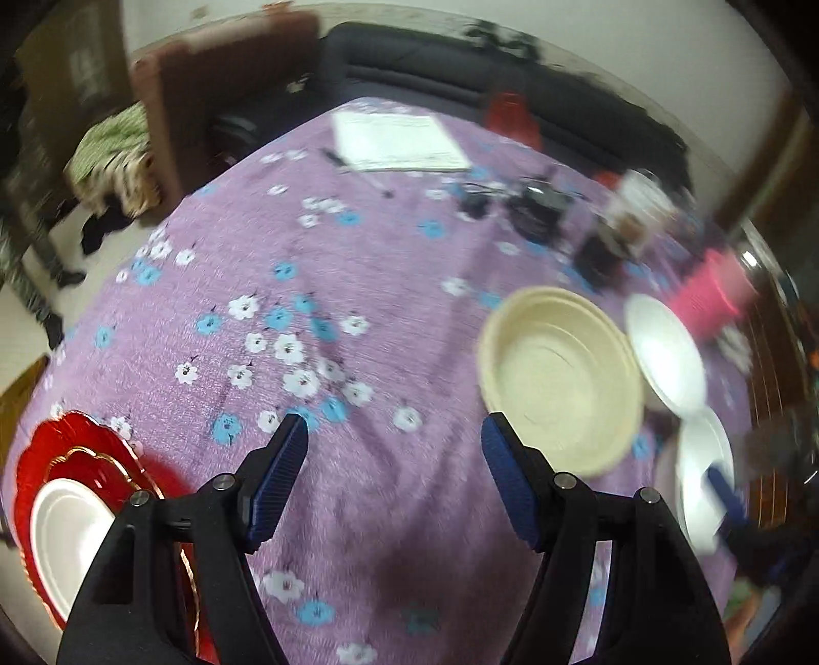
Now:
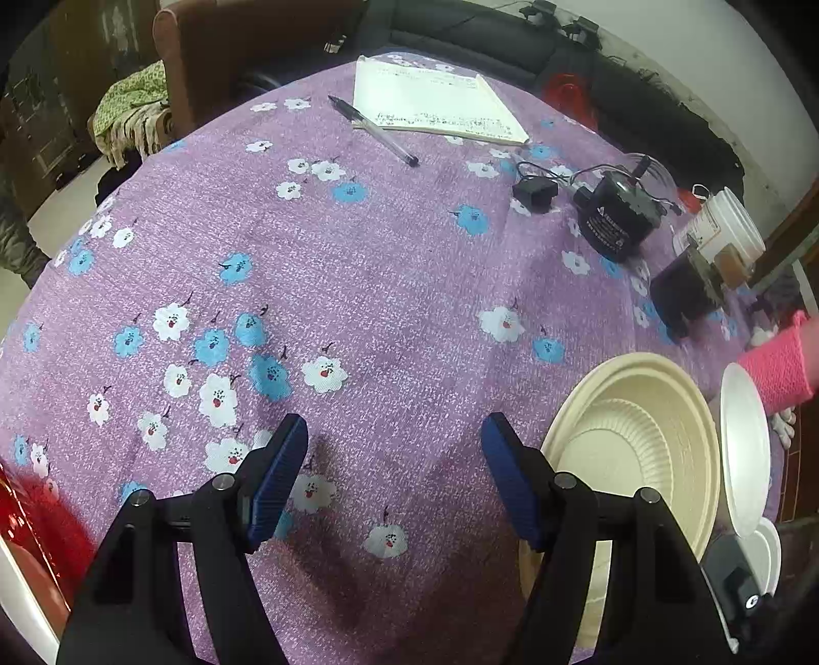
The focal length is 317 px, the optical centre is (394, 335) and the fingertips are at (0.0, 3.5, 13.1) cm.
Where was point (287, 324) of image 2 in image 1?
[328, 300]
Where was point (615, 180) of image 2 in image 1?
[530, 187]
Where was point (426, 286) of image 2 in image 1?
[408, 271]
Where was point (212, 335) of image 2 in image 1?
[277, 311]
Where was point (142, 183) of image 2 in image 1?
[189, 218]
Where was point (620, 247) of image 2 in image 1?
[542, 233]
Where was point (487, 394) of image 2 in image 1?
[453, 326]
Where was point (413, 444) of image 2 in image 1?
[414, 358]
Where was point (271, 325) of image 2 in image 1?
[318, 301]
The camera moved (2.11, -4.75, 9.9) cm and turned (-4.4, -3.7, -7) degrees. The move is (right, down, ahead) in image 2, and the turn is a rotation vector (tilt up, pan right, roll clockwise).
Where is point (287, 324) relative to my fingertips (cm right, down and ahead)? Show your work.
Match in image 1: (328, 300)
Lens distortion: small
Corrected for the turn = (328, 300) rotated by (4.4, 3.7, 7) degrees = (355, 269)
Parallax in x = 355 - 287 = 68 px
Pixels from centre = 355 - 394 = -39 px
Depth = (focal length × move right - pixels from centre × move ahead) / parallax = (317 × 2.11 - (-39) × 9.9) / 68 = (668.87 - (-386.1)) / 68 = 1054.97 / 68 = 15.5 cm
Right of the camera ≈ -5.5 cm
Down from the camera ≈ -0.6 cm
From the fingertips = (right, down, depth) - fingertips = (-5.5, -0.6, 15.5) - (0.0, 3.5, 13.1) = (-5.5, -4.1, 2.4) cm
Between the fingers? no
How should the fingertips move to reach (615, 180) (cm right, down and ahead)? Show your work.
Match in image 1: (530, 187)
Lens distortion: too large to triangulate
Depth by eye ≈ 17.6 cm
Right of the camera ≈ 16.9 cm
Down from the camera ≈ -11.9 cm
From the fingertips = (right, down, depth) - fingertips = (16.9, -11.9, 17.6) - (0.0, 3.5, 13.1) = (16.9, -15.4, 4.5) cm
Between the fingers? no
